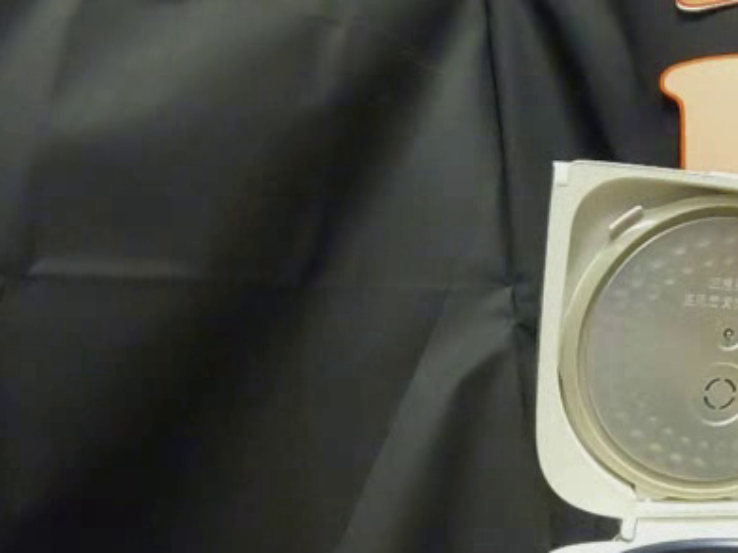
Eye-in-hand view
how far the surface at (363, 74) from the surface at (297, 523)
Report lengths in inches. Leave out the unit. 25.8
Check whether the surface at (363, 74) lies at a greater depth than the surface at (297, 523). Reply YES or NO. YES
Between the surface at (270, 184) and the surface at (580, 131), how far is it, in inches? Leave out the unit. 19.7
From where this photo was taken, how far away is the surface at (580, 131), in inches? Leave out the unit. 34.7
Distance of the surface at (263, 333) from the lens, in inches? Leave out the unit. 25.8
What distance separates the surface at (263, 333) from the surface at (193, 65), in inches? Leave out the unit. 13.9
What's the distance to the surface at (193, 65) from the camera position, in inches? Leave out the unit. 24.7
Please tell me the depth of the surface at (242, 393) as seen from the camera. Report lengths in inches. Leave out the unit. 24.8
